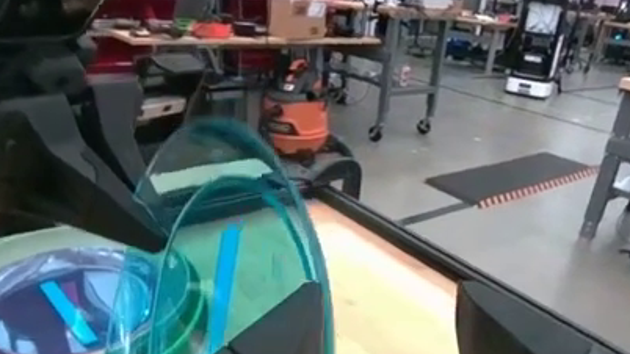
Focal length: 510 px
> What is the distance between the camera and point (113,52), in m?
about 3.46 meters
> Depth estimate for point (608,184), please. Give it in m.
about 2.54 meters
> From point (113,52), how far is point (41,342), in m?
about 3.41 meters
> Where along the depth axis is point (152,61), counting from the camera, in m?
about 0.28 meters
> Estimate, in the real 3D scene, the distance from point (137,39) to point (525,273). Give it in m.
about 2.40 meters
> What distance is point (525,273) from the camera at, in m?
about 2.26 meters
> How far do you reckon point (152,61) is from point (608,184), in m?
about 2.77 meters
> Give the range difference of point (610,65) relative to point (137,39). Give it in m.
about 2.64 meters
